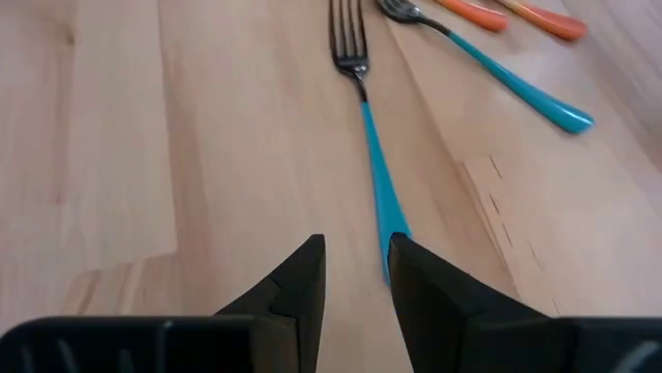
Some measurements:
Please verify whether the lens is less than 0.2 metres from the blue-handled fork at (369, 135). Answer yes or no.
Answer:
yes
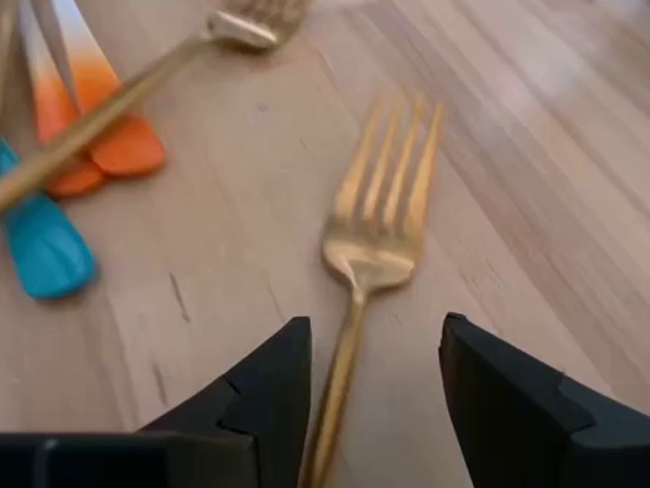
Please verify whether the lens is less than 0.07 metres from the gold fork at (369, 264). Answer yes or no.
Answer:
no
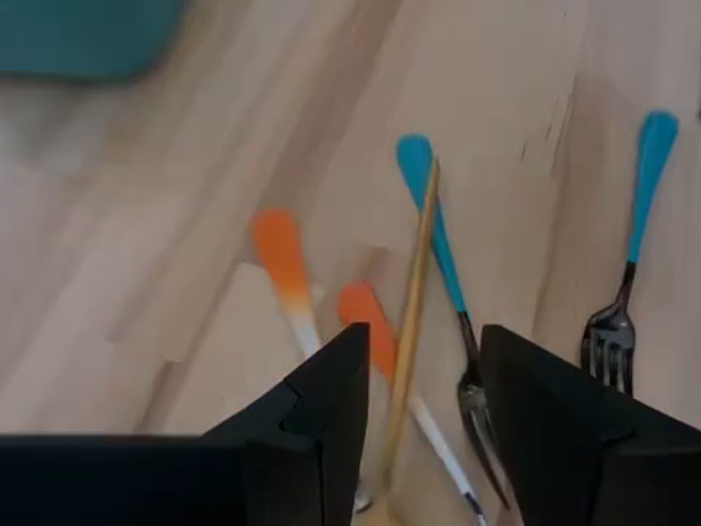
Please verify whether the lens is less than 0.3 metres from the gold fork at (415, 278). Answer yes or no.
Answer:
yes
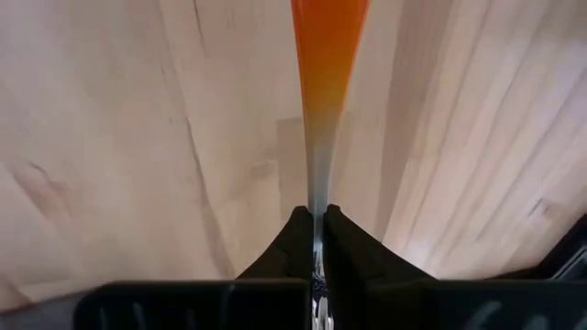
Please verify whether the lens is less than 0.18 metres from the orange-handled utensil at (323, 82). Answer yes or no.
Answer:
yes
